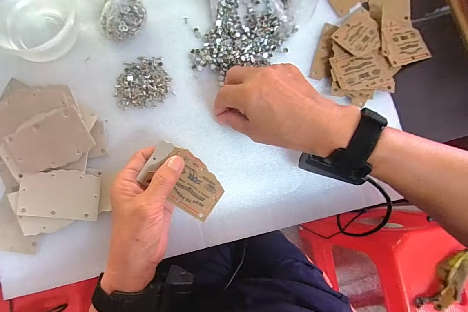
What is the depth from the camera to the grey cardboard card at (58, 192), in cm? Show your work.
Opposite edges: (18, 190), (99, 197)
Actual size across the line of sight ≈ 9.4 cm
Size in pixels = √((99 - 18)² + (197 - 190)²) = 81 px
Focal length ≈ 270 px
Depth = focal length × actual size / size in pixels = 270 × 9.4 / 81 = 31.3 cm
